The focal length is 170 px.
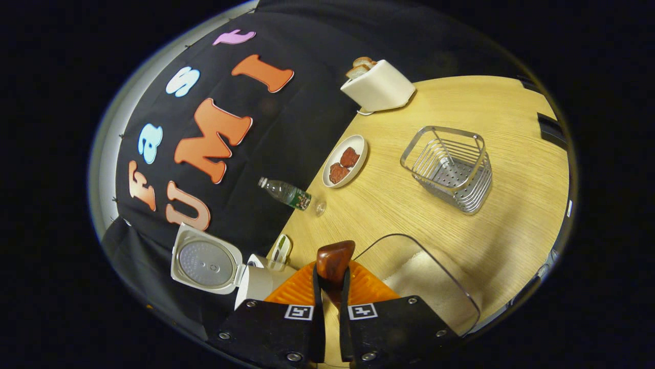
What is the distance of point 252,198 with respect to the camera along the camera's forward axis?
738 mm

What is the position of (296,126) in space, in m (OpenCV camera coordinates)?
(-0.149, -0.312, 0.671)

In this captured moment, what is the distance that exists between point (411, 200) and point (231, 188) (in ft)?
2.455

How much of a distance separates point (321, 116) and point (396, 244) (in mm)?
671

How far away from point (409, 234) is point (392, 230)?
0.038 m

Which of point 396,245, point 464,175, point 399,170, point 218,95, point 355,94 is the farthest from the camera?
point 218,95

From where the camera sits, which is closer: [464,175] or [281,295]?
[281,295]

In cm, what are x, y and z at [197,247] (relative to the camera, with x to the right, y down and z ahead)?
(-39.5, 20.1, 33.6)

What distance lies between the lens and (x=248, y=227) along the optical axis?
78.8cm

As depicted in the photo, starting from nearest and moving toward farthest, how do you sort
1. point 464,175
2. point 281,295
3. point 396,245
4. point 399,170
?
point 281,295 → point 464,175 → point 396,245 → point 399,170

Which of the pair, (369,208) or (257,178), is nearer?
(369,208)

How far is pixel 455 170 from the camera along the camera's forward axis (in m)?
0.192

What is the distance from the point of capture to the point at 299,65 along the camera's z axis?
0.549 metres

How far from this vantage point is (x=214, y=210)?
0.693 meters

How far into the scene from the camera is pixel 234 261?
15.85 inches

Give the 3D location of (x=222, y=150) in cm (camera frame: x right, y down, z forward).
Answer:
(-48.2, -19.2, 60.7)

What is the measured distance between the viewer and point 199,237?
0.348 meters

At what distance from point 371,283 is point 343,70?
90.2cm

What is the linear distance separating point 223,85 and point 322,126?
0.547m

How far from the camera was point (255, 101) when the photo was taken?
0.568 meters

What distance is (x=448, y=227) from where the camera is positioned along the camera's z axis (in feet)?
0.585

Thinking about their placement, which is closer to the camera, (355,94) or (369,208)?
(369,208)

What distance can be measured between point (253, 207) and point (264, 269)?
1.891ft
